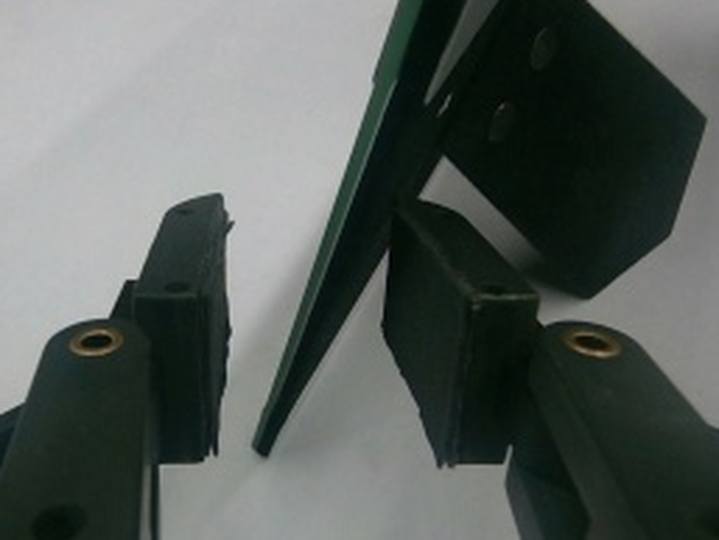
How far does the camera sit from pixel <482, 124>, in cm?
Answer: about 16.5 centimeters
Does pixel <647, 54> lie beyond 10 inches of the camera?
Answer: yes
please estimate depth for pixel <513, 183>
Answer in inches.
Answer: about 6.9 inches
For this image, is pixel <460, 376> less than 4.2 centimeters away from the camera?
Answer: no
